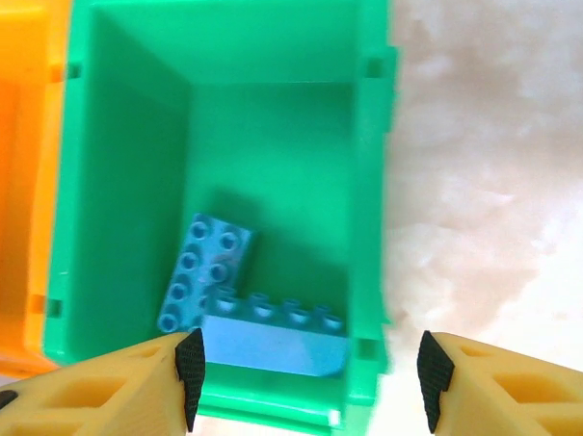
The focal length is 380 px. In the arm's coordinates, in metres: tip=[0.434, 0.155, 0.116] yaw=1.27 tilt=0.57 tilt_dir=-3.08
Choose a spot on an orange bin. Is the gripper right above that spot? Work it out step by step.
Orange bin: at (34, 16)
Spot straight below the gripper: (353, 292)
Error right in the image ~ -0.121 m
Error up in the image ~ 0.120 m
Image right, in the arm's axes = (cos(yaw), sin(yaw)) = (cos(1.27), sin(1.27)) = (0.296, 0.955)
Image up, in the arm's axes = (-sin(yaw), cos(yaw)) = (-0.955, 0.296)
Move = error right * image right + error up * image up = -0.121 * (0.296, 0.955) + 0.120 * (-0.955, 0.296) = (-0.150, -0.080) m
New position = tip + move = (0.434, 0.155) + (-0.150, -0.080) = (0.284, 0.075) m
Length of the move = sqrt((-0.150)**2 + (-0.080)**2) = 0.170 m
Lined up (within 0.02 m)? 0.170 >= 0.02, so no
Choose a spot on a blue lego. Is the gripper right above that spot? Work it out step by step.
Blue lego: at (254, 334)
Spot straight below the gripper: (353, 292)
Error right in the image ~ -0.035 m
Error up in the image ~ -0.011 m
Image right, in the arm's axes = (cos(yaw), sin(yaw)) = (cos(1.27), sin(1.27)) = (0.296, 0.955)
Image up, in the arm's axes = (-sin(yaw), cos(yaw)) = (-0.955, 0.296)
Move = error right * image right + error up * image up = -0.035 * (0.296, 0.955) + (-0.011) * (-0.955, 0.296) = (0.000, -0.037) m
New position = tip + move = (0.434, 0.155) + (0.000, -0.037) = (0.434, 0.118) m
Length of the move = sqrt(0.000**2 + (-0.037)**2) = 0.037 m
Lined up (within 0.02 m)? 0.037 >= 0.02, so no
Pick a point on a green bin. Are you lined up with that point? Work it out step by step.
Green bin: at (228, 98)
Spot straight below the gripper: (353, 292)
Error right in the image ~ -0.066 m
Error up in the image ~ 0.105 m
Image right, in the arm's axes = (cos(yaw), sin(yaw)) = (cos(1.27), sin(1.27)) = (0.296, 0.955)
Image up, in the arm's axes = (-sin(yaw), cos(yaw)) = (-0.955, 0.296)
Move = error right * image right + error up * image up = -0.066 * (0.296, 0.955) + 0.105 * (-0.955, 0.296) = (-0.120, -0.032) m
New position = tip + move = (0.434, 0.155) + (-0.120, -0.032) = (0.314, 0.123) m
Length of the move = sqrt((-0.120)**2 + (-0.032)**2) = 0.124 m
Lined up (within 0.02 m)? 0.124 >= 0.02, so no
